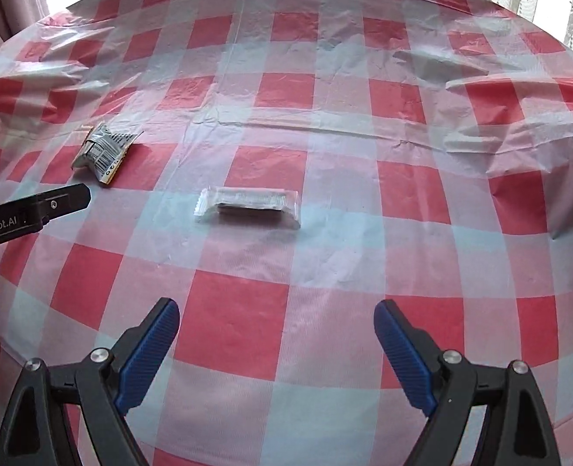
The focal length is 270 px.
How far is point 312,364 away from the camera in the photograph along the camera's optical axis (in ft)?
0.421

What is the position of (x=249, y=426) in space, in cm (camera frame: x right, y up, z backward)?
(-1.8, -9.9, -11.0)

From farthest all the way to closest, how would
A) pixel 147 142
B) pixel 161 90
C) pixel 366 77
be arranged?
pixel 161 90 → pixel 366 77 → pixel 147 142

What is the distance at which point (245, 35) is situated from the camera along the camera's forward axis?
10.41 inches

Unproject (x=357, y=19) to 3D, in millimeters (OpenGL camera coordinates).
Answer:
(92, 265, -249)

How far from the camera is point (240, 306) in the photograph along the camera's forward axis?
14.4 cm

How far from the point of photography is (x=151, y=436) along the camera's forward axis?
0.332 feet

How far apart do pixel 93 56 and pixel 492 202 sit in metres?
0.554

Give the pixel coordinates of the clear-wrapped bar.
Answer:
[249, 208]

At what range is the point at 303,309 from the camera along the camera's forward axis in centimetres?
14.4

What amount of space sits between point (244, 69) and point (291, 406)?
1.005ft

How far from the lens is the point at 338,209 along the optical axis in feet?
0.586

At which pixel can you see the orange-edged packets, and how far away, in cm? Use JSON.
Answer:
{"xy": [105, 157], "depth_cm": 19.2}

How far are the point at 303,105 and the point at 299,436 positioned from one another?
0.255m

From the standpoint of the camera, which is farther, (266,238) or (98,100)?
(98,100)

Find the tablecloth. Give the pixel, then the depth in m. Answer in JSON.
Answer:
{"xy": [316, 261], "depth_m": 0.159}

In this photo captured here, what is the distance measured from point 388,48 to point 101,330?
0.381m

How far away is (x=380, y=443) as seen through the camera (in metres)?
0.103

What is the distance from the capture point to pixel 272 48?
0.849ft

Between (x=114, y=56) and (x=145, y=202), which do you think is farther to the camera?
(x=114, y=56)
